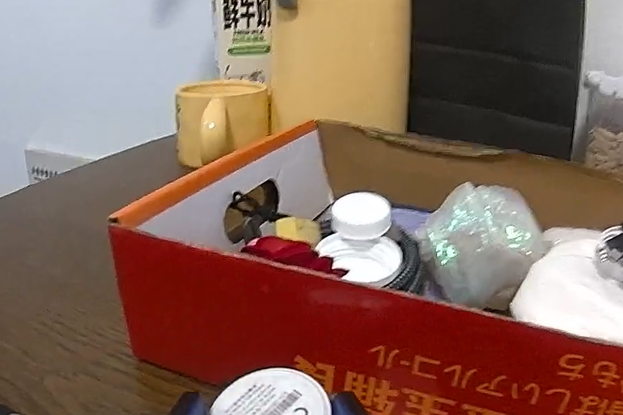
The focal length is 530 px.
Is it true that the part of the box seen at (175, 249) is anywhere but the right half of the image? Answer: Yes
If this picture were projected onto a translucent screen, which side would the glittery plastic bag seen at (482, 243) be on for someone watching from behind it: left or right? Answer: Left
